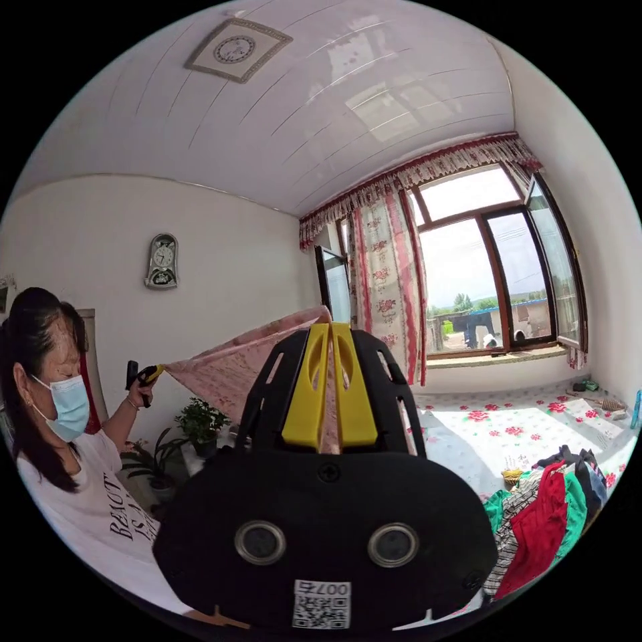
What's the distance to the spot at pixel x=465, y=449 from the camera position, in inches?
32.7 in
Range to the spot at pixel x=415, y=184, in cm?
165.1 cm
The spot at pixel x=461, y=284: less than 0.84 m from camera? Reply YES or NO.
NO
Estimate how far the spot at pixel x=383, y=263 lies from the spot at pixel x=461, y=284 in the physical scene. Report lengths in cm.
92.7 cm
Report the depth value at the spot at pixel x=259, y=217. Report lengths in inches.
89.8 in
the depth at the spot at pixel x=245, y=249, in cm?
209.3 cm
